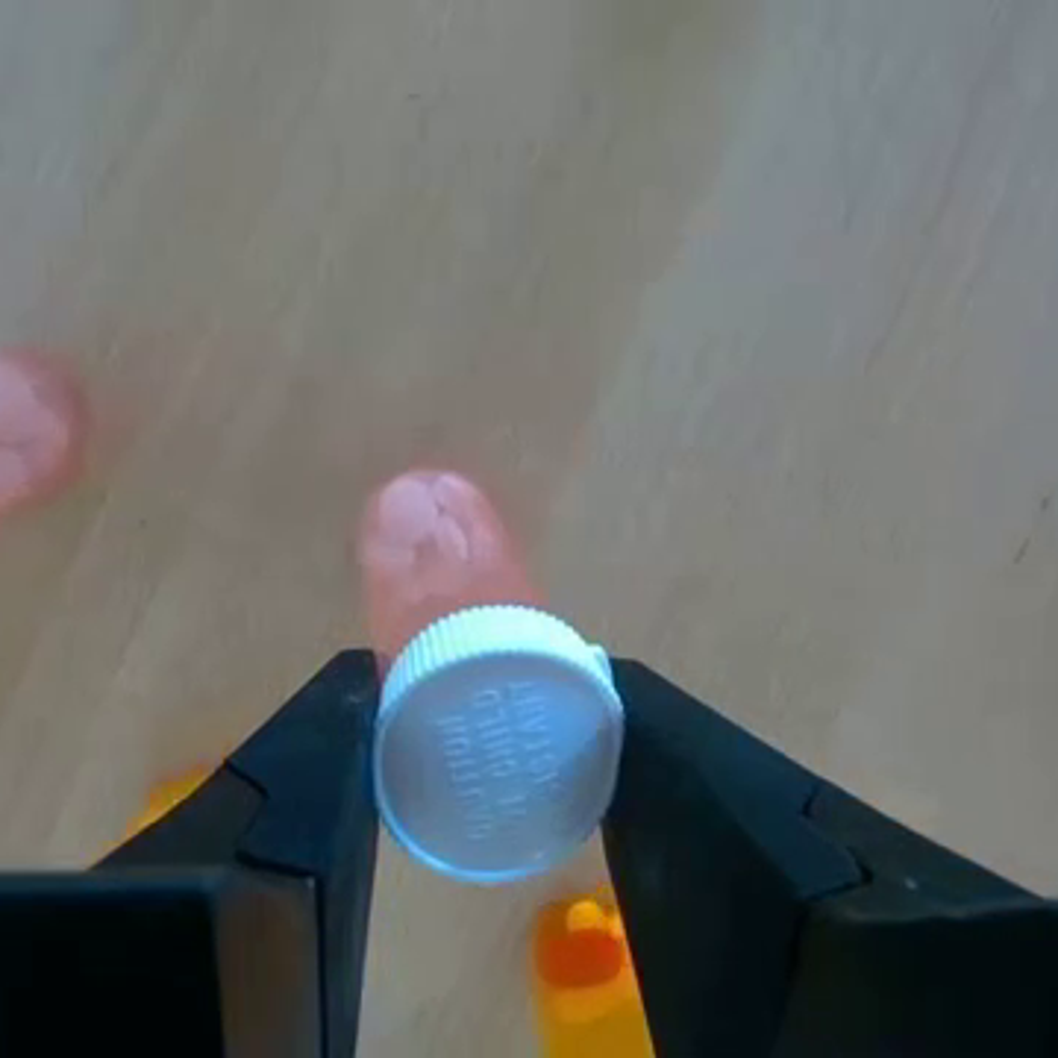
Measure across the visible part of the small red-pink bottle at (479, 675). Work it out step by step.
True size ~ 2.1 cm
Opposite edges: (382, 682), (605, 666)
Size in pixels = sqrt((605 - 382)**2 + (682 - 666)**2) = 224 px
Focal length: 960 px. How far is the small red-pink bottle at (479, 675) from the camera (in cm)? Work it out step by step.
Distance from the camera = focal length * true size / size in pixels = 960 * 2.1 / 224 = 9.0 cm
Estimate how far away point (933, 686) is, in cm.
15.9
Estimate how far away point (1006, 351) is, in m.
0.14
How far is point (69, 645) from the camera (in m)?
0.16
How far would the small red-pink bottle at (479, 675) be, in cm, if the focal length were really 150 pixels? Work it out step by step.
Distance from the camera = focal length * true size / size in pixels = 150 * 2.1 / 224 = 1.4 cm
